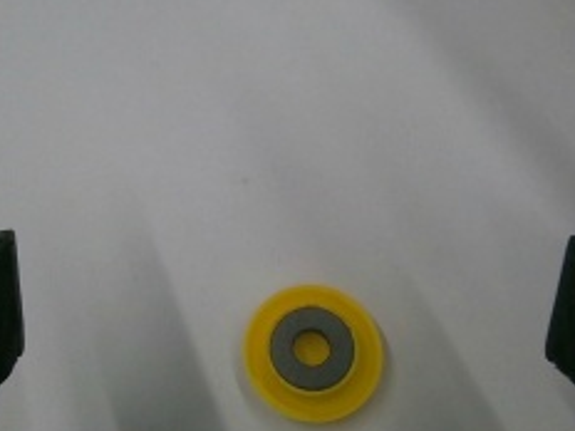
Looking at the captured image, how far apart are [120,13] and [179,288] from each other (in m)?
0.102

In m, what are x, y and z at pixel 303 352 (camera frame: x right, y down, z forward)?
(0.003, 0.031, 0.122)

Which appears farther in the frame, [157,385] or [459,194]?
[459,194]

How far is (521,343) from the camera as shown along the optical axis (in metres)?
0.126

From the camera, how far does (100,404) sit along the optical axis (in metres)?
0.118

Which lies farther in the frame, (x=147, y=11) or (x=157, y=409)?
(x=147, y=11)

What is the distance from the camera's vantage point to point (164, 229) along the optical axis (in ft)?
0.454

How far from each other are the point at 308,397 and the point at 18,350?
6.0 cm

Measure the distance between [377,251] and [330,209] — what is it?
1.6cm

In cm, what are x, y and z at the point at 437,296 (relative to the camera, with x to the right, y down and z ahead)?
(3.5, 1.9, 13.1)

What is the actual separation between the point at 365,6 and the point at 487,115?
0.054m

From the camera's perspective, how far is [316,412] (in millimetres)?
114

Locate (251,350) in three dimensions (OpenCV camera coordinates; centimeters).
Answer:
(-0.8, 3.0, 12.0)

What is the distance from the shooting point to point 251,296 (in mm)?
130

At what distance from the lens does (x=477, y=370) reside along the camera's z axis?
4.85 inches

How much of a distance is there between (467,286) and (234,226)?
0.190 feet

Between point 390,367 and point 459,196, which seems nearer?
point 390,367

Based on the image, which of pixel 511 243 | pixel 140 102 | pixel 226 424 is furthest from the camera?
pixel 140 102

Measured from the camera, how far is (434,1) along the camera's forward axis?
0.582 feet

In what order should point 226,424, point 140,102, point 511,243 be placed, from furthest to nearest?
point 140,102
point 511,243
point 226,424

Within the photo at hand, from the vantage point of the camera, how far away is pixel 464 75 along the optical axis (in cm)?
16.3

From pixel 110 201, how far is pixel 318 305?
0.063 meters

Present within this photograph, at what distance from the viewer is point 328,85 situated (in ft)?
0.527
